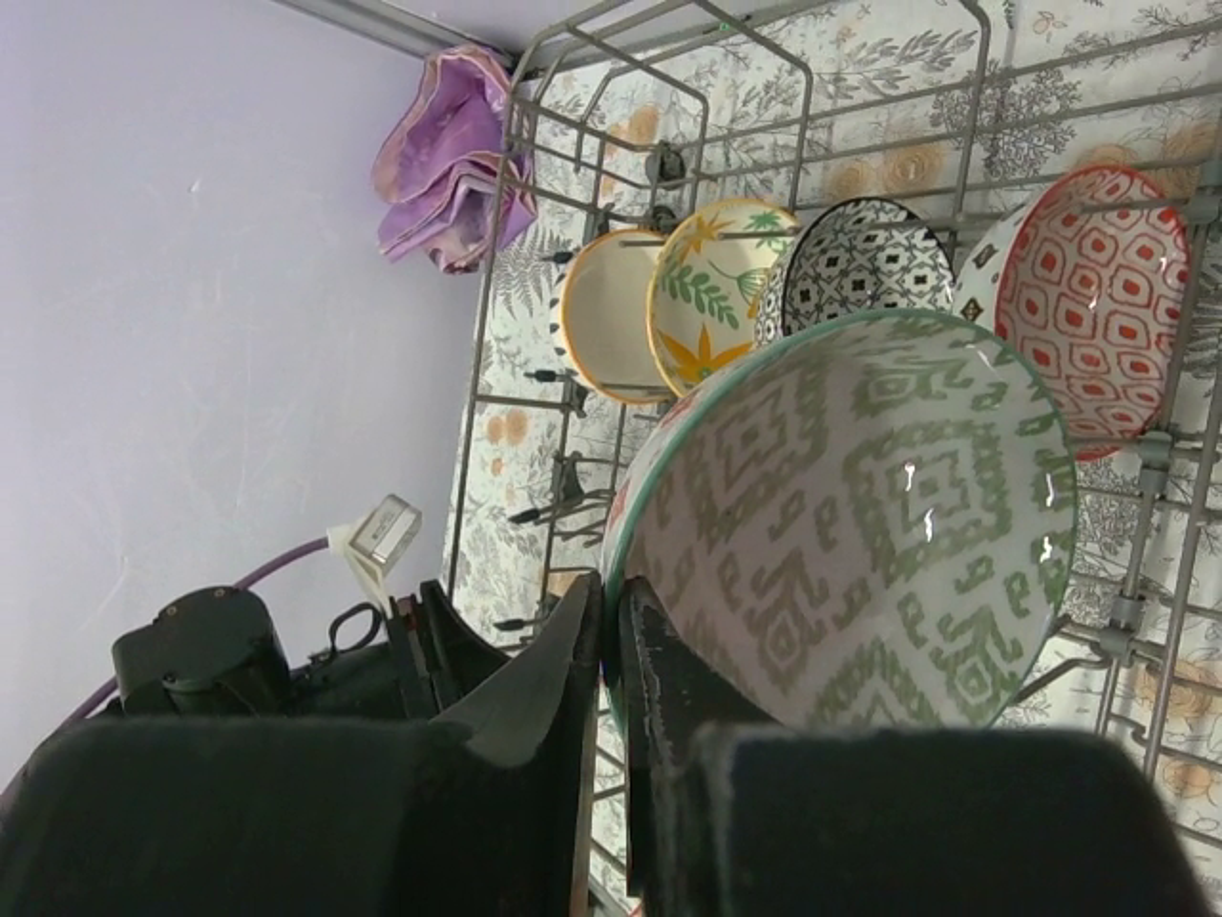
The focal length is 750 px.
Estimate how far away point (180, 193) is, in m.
0.672
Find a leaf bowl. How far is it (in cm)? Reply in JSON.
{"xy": [722, 287], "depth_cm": 43.0}
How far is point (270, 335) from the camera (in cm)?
75.1
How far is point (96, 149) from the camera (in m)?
0.626
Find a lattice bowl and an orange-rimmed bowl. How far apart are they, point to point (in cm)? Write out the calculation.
Lattice bowl: pixel (1089, 306), depth ≈ 33.1 cm
Orange-rimmed bowl: pixel (608, 316), depth ≈ 45.6 cm
Difference in the image plane ≈ 21.8 cm
Depth difference = 45.6 - 33.1 = 12.5 cm
Total distance = √(difference in the image plane² + depth difference²) = √(21.8² + 12.5²) = 25.1 cm
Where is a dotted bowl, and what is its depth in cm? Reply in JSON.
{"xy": [869, 258], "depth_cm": 36.1}
